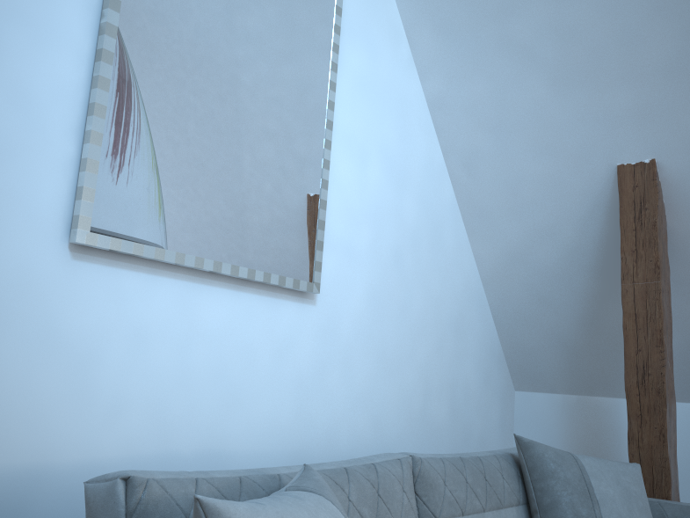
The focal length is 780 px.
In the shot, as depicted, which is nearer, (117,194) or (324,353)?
(117,194)

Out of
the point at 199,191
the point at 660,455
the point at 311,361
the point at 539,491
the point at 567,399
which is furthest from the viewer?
the point at 567,399

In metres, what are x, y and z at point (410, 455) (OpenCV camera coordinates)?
(0.17, 0.53, 2.10)

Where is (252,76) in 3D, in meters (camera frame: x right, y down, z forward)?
(-0.29, -0.57, 2.43)

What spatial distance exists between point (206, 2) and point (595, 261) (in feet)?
6.60

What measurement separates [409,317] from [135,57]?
5.25 ft

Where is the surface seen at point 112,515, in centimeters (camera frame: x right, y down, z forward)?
(-39, 43, 132)

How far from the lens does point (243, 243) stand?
93.6 inches

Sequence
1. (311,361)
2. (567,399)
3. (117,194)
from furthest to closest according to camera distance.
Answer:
1. (567,399)
2. (311,361)
3. (117,194)

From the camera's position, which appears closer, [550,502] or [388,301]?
[550,502]

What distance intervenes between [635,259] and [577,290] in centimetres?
48

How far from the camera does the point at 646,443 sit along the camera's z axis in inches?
119

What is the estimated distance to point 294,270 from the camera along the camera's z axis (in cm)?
257

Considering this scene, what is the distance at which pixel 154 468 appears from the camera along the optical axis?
2123mm

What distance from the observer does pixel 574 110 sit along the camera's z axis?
10.0 ft

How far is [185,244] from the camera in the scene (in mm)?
2187

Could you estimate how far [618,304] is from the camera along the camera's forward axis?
343 centimetres

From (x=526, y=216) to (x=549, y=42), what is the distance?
2.62 ft

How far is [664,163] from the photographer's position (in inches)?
118

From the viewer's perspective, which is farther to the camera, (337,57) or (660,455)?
(660,455)

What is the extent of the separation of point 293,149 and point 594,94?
1240mm

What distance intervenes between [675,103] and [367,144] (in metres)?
1.16

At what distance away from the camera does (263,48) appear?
2.47m
